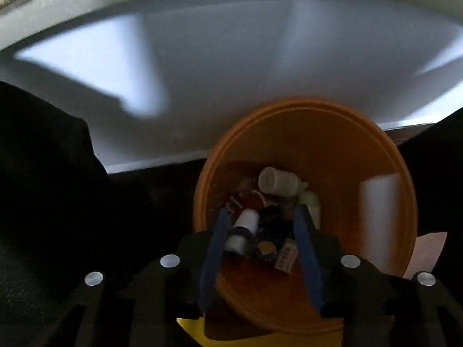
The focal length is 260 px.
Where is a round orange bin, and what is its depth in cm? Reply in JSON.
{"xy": [323, 142], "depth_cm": 33.7}
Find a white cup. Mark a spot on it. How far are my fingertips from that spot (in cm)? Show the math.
Where the fingertips would meet: pixel (260, 219), depth: about 13.1 cm
White cup: pixel (274, 181), depth: about 43.3 cm
Forward = object depth - fingertip depth = 43.3 - 13.1 = 30.2 cm
Right of the fingertips: about 2.3 cm
Down from the fingertips: about 1.4 cm
Distance = sqrt(forward^2 + right^2 + down^2) = sqrt(30.2^2 + 2.3^2 + 1.4^2) = 30.3 cm
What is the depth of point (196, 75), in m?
0.179
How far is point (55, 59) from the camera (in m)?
0.110
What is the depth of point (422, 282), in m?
0.062
